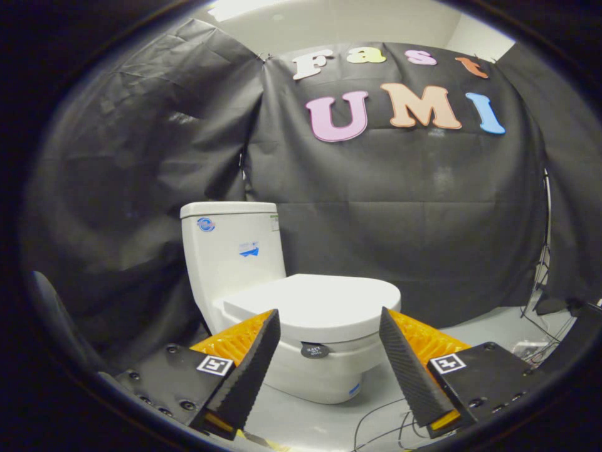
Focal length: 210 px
depth at the surface at column 406, row 119 (inches): 27
measured distance the surface at column 474, row 311 to the surface at column 507, row 262 (inches): 13
tank position in the image: column 232, row 248
